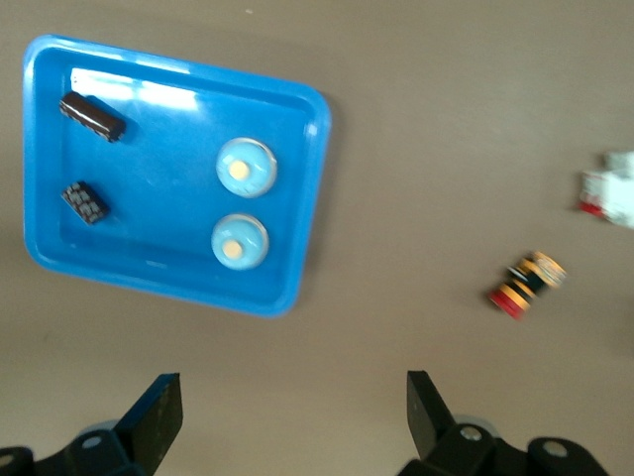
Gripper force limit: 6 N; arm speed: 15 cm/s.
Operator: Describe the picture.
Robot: A blue tray holding two dark blocks and two round light-blue objects sits on a brownish surface, with a striped toy-like item and a white and red object to the right and black gripper fingers at the bottom.
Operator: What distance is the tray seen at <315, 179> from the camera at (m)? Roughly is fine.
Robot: 0.41 m.
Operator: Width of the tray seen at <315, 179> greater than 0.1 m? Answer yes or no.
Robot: Yes.
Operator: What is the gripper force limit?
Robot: 6 N
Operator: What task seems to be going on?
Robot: Sorting small objects into a container
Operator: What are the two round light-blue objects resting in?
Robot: Tray
